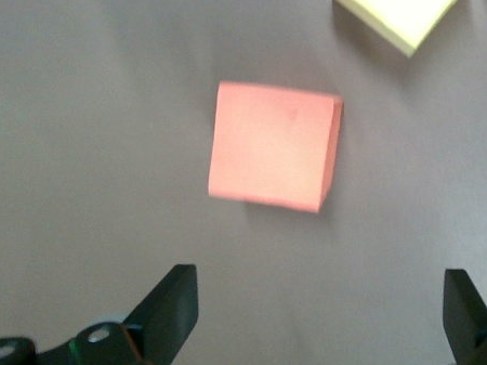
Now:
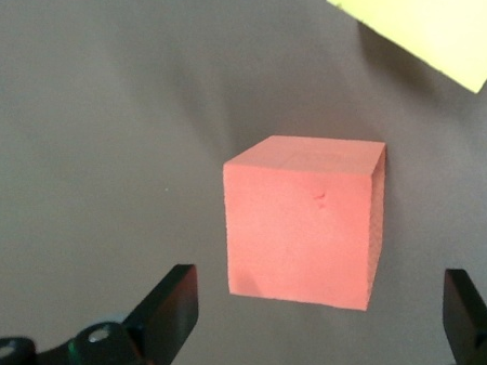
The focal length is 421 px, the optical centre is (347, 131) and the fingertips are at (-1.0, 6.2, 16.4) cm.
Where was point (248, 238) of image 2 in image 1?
[230, 145]
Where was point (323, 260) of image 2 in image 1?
[288, 167]
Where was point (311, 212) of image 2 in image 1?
[283, 128]
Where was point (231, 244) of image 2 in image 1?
[215, 149]
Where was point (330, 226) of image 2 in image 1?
[298, 139]
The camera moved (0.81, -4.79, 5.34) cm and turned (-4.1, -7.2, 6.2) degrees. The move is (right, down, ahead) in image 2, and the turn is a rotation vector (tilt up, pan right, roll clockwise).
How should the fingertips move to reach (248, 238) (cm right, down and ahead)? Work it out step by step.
Same point in image 1: (230, 145)
Lens distortion: small
Corrected for the turn = (230, 145) rotated by (4.1, 7.2, -6.2) degrees = (286, 124)
Parallax in y = 124 - 238 = -114 px
Pixels from centre = 124 - 131 = -7 px
Depth = (focal length * move down - pixels from centre * move ahead) / parallax = (421 * (-4.79) - (-7) * 5.34) / (-114) = (-2016.59 - (-37.38)) / (-114) = -1979.21 / (-114) = 17.4 cm
Right of the camera = (x - centre x) * depth / focal length = (248 - 347) * 17.4 / 421 = -4.1 cm
Down from the camera = (y - centre y) * depth / focal length = (238 - 131) * 17.4 / 421 = 4.4 cm
From the fingertips = (right, down, depth) - fingertips = (-4.1, 4.4, 17.4) - (-1.0, 6.2, 16.4) = (-3.1, -1.8, 1.0) cm
Between the fingers? maybe
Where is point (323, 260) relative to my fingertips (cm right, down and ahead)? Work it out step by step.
Same point in image 1: (288, 167)
Lens distortion: small
Corrected for the turn = (288, 167) rotated by (4.1, 7.2, -6.2) degrees = (344, 140)
Parallax in y = 140 - 260 = -120 px
Pixels from centre = 140 - 131 = 9 px
Depth = (focal length * move down - pixels from centre * move ahead) / parallax = (421 * (-4.79) - 9 * 5.34) / (-120) = (-2016.59 - 48.06) / (-120) = -2064.65 / (-120) = 17.2 cm
Right of the camera = (x - centre x) * depth / focal length = (323 - 347) * 17.2 / 421 = -1.0 cm
Down from the camera = (y - centre y) * depth / focal length = (260 - 131) * 17.2 / 421 = 5.3 cm
From the fingertips = (right, down, depth) - fingertips = (-1.0, 5.3, 17.2) - (-1.0, 6.2, 16.4) = (0.0, -0.9, 0.8) cm
Between the fingers? maybe
